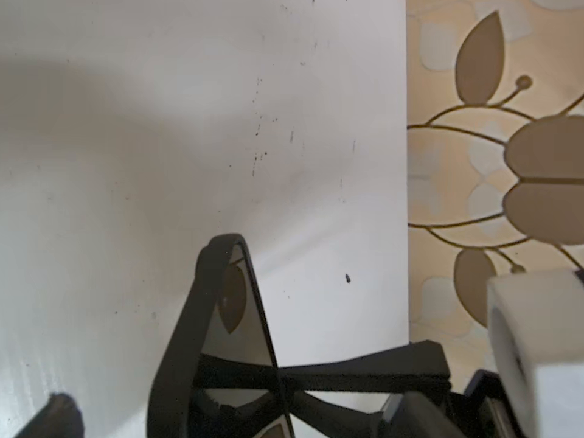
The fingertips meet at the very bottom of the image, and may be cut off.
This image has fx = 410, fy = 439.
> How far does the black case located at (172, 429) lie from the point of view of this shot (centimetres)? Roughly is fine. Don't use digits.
Nine centimetres.
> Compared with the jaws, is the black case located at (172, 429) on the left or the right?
Left.
